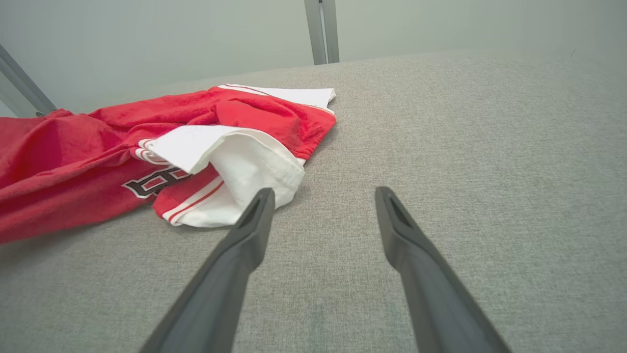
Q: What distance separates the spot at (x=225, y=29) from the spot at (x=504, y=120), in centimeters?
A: Approximately 70.3 cm.
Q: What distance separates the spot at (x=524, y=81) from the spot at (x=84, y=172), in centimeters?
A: Approximately 49.3 cm.
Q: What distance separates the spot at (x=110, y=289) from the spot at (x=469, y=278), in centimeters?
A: Approximately 27.2 cm.
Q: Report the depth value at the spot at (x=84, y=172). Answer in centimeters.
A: It's about 21.6 cm away.
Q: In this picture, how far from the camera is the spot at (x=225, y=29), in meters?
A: The depth is 0.682 m.
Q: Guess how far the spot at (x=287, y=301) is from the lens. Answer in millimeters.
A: I'd estimate 174 mm.
